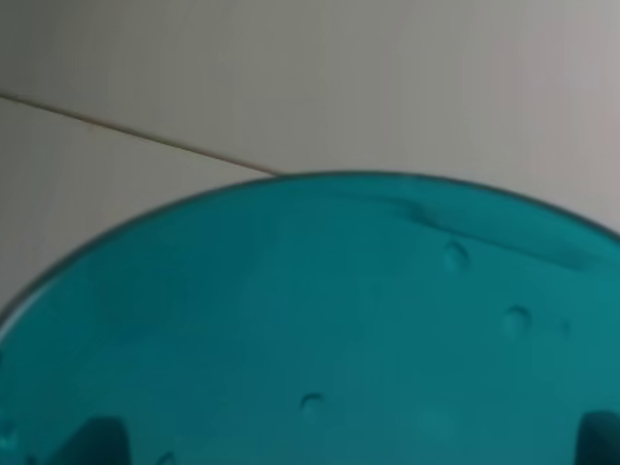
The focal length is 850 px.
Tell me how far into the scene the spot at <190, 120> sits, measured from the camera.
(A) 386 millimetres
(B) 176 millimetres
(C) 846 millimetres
(A) 386 millimetres
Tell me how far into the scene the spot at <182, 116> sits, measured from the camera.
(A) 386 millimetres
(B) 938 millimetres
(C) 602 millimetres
(A) 386 millimetres
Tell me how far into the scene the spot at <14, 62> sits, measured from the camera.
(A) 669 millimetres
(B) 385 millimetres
(B) 385 millimetres
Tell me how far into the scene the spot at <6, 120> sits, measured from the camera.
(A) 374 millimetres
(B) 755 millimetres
(A) 374 millimetres
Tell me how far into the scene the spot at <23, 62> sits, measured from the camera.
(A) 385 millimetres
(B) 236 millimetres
(A) 385 millimetres
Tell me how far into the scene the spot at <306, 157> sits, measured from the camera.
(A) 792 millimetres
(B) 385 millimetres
(B) 385 millimetres
